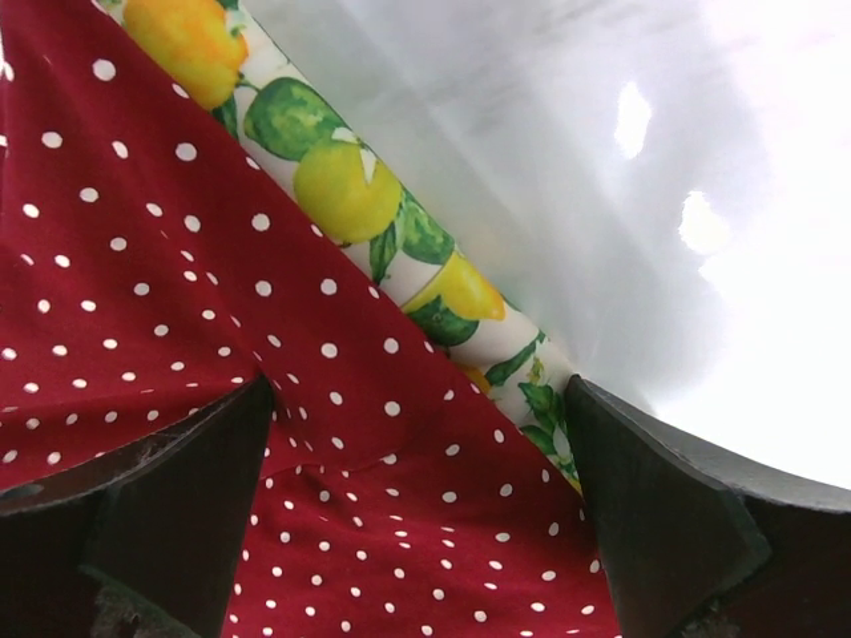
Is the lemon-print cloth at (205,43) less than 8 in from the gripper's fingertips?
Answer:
Yep
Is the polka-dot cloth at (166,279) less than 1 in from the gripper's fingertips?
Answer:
Nope
